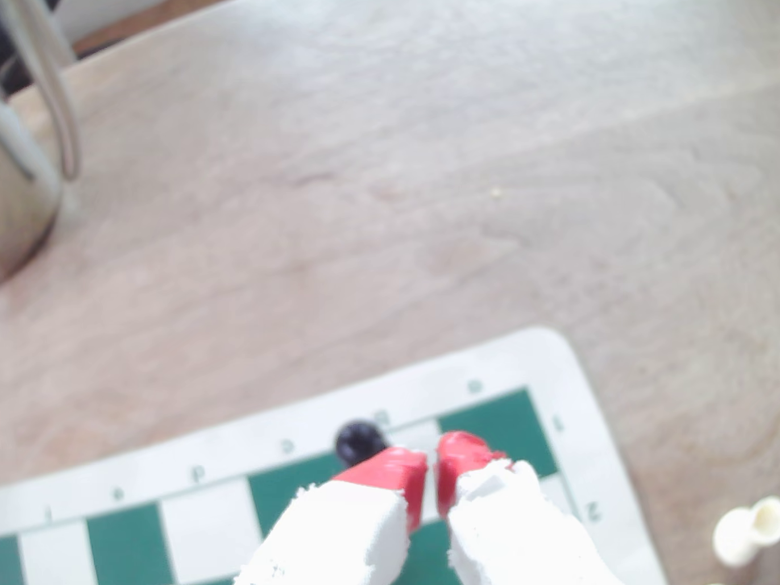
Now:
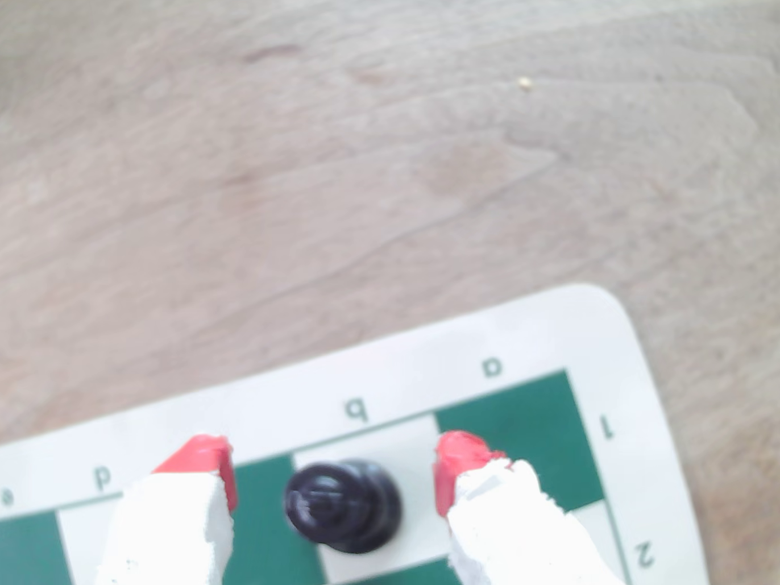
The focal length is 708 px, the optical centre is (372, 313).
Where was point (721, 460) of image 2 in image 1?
[648, 444]
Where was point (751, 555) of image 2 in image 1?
[681, 513]
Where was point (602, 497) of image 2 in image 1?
[557, 471]
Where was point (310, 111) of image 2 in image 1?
[345, 220]
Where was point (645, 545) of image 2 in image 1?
[592, 504]
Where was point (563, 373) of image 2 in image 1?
[525, 388]
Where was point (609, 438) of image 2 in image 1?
[560, 430]
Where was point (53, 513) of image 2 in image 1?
[157, 502]
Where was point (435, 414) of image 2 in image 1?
[436, 419]
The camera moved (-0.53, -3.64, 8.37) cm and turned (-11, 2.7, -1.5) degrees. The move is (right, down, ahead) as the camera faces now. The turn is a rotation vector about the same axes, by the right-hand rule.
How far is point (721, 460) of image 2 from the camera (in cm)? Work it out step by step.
In image 1: (648, 444)
Lens distortion: too large to triangulate
Depth: about 16.8 cm
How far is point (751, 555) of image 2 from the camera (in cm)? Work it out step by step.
In image 1: (681, 513)
Lens distortion: too large to triangulate
Depth: about 15.8 cm
